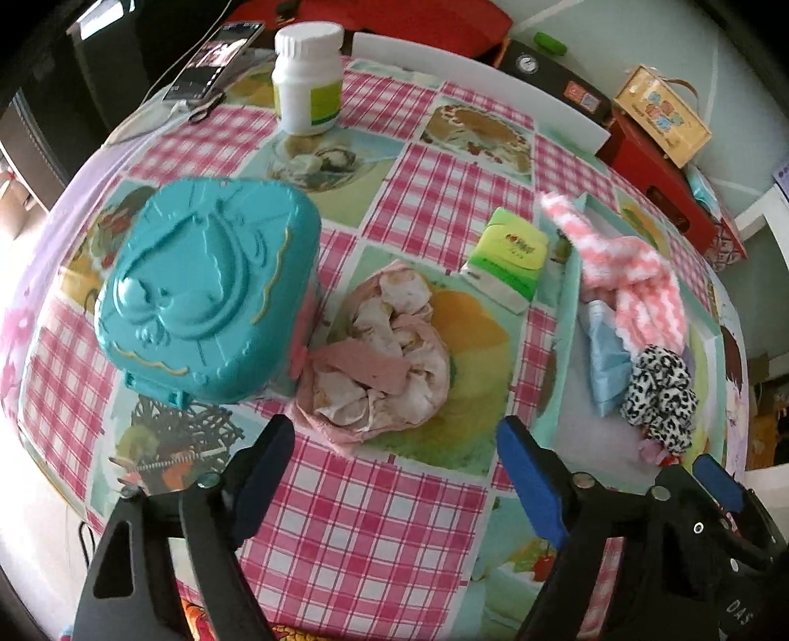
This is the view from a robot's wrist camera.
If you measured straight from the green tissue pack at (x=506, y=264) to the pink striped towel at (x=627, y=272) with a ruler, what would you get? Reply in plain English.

I get 10.5cm.

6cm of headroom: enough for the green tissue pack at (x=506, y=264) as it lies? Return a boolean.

True

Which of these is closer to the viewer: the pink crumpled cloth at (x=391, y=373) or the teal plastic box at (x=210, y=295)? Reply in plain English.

The teal plastic box, I think.

